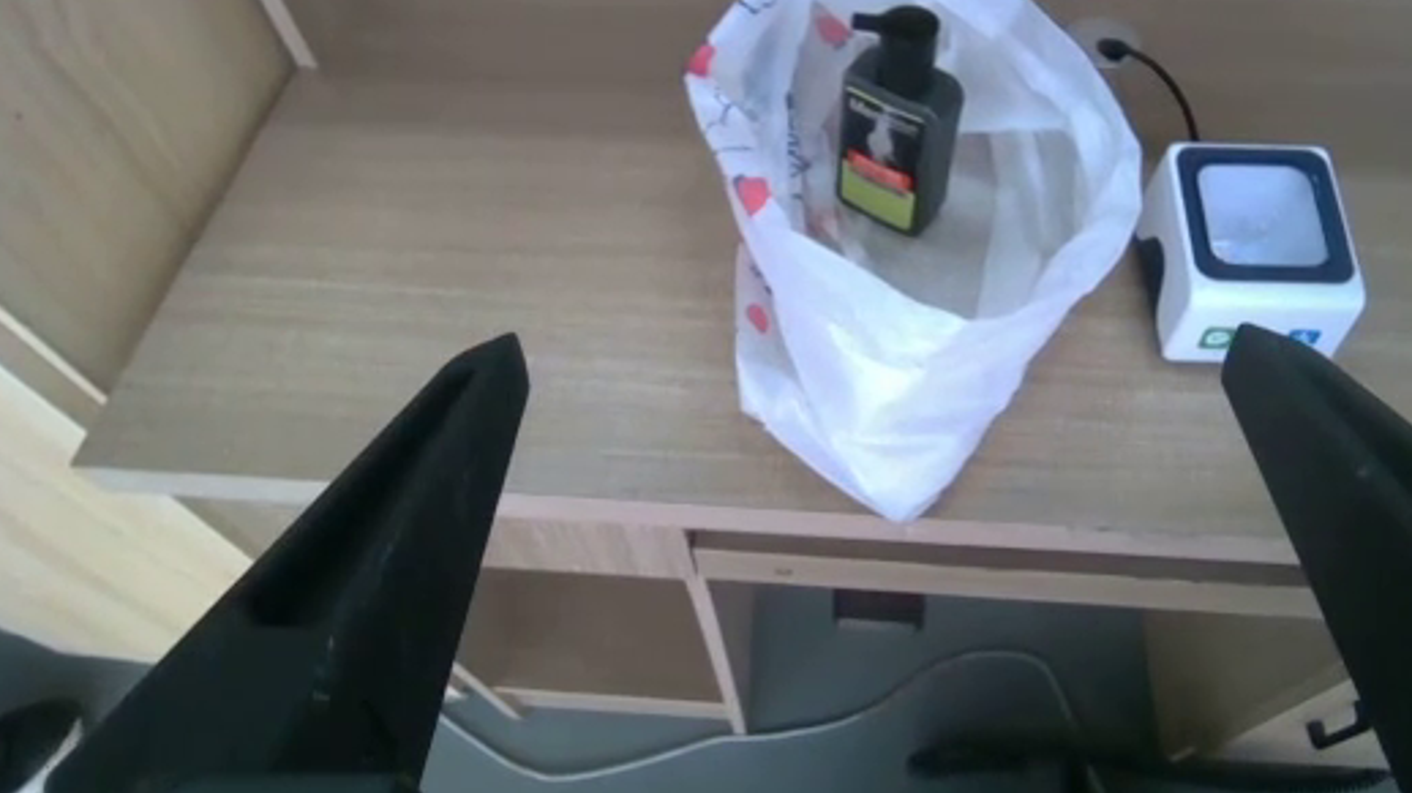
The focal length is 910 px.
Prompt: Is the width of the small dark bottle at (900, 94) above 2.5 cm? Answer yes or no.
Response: yes

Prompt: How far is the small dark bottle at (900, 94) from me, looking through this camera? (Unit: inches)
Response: The small dark bottle at (900, 94) sits about 18.8 in away.

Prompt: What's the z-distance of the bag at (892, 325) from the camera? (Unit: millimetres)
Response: Roughly 375 mm from the viewpoint.

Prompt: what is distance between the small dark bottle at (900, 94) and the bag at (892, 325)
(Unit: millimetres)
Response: The distance is about 167 mm.

